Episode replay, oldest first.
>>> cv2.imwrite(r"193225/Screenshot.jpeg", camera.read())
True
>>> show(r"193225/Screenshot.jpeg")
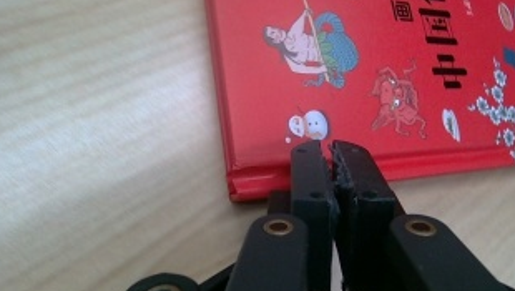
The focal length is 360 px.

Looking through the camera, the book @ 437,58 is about 14 centimetres away.
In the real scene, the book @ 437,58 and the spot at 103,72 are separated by 12 centimetres, point to point.
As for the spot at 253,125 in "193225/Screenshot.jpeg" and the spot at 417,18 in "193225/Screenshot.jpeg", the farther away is the spot at 417,18 in "193225/Screenshot.jpeg".
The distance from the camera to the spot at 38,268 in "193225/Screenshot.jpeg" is 9 centimetres.
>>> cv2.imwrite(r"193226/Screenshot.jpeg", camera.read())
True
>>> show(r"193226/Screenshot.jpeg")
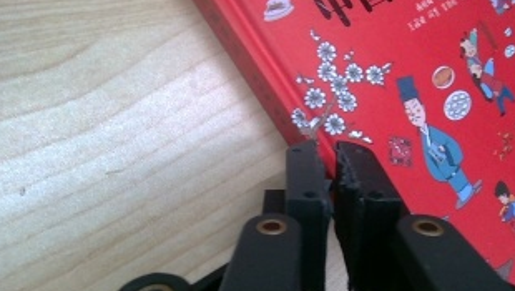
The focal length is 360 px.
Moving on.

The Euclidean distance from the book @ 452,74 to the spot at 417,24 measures 2 centimetres.
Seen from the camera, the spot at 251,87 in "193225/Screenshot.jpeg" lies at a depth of 10 centimetres.
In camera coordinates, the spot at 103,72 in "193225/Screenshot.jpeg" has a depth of 11 centimetres.
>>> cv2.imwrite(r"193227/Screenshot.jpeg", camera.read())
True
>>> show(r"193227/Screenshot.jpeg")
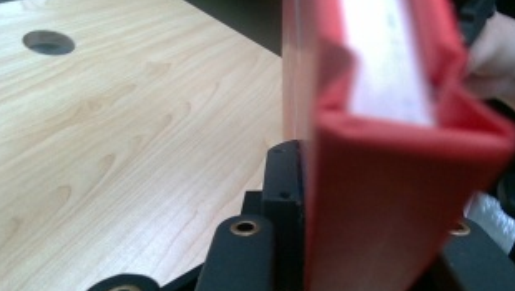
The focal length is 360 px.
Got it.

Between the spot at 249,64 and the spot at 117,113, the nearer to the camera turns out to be the spot at 117,113.
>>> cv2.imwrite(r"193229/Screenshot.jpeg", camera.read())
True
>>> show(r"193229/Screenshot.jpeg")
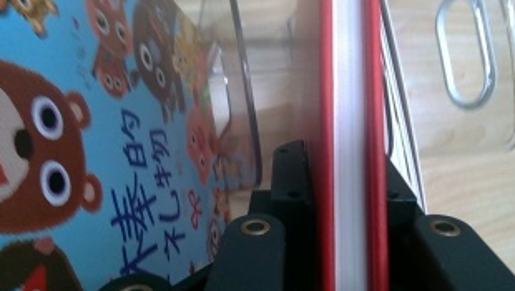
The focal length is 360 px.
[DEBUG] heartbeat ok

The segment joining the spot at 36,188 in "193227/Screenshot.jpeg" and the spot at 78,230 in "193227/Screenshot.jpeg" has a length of 5 centimetres.
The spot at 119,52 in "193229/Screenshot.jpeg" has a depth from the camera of 16 centimetres.
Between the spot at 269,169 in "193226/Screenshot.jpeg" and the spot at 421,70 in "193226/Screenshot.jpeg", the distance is 7 centimetres.
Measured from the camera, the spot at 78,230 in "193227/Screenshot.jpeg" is 28 centimetres away.
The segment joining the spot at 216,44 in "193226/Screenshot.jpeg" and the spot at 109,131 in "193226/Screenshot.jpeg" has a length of 4 centimetres.
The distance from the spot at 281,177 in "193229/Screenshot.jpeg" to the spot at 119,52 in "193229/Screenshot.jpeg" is 10 centimetres.
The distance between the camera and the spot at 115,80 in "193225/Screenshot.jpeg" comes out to 11 centimetres.
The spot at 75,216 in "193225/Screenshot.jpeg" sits 10 centimetres from the camera.
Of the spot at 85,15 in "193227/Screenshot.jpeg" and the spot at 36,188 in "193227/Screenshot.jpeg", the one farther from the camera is the spot at 85,15 in "193227/Screenshot.jpeg".
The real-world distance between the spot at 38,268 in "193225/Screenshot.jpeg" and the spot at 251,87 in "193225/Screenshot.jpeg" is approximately 7 centimetres.
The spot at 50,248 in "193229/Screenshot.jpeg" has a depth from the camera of 10 centimetres.
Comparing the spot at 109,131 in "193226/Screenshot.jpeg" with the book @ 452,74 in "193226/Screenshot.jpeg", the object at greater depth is the book @ 452,74 in "193226/Screenshot.jpeg".
